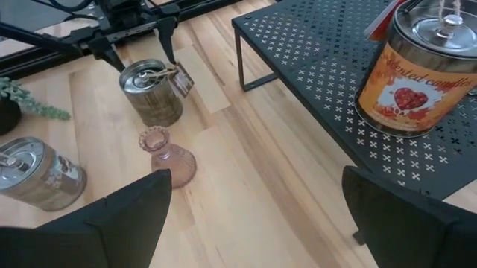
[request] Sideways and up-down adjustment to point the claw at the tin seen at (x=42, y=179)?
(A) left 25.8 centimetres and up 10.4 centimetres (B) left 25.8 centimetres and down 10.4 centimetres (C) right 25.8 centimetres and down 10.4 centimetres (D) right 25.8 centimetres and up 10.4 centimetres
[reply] (B)
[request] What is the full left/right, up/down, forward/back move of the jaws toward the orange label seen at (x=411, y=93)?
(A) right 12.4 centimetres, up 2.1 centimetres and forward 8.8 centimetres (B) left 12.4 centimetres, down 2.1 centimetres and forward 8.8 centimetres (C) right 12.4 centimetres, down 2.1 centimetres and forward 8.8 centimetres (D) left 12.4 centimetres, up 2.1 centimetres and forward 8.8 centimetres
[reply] (A)
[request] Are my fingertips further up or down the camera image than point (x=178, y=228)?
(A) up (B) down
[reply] (A)
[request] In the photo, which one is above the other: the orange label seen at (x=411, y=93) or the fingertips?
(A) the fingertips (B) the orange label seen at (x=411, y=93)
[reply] (B)
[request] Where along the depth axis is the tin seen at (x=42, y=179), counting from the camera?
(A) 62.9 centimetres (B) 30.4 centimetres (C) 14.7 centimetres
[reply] (B)
